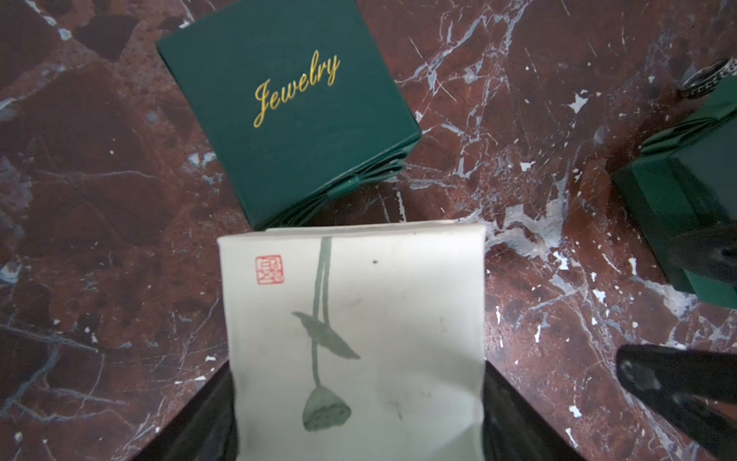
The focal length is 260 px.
Input: Which has the lower depth value, point (268,49) or point (583,383)?
Output: point (268,49)
Input: Which has the lower depth value, point (584,191) or point (224,135)?
Output: point (224,135)
Input: Which has the lower depth value, point (301,256) or point (154,351)?
Output: point (301,256)
Input: Report the point-to-point distance between point (583,383) and point (584,191). Give it in centimetres.
Output: around 11.0 cm
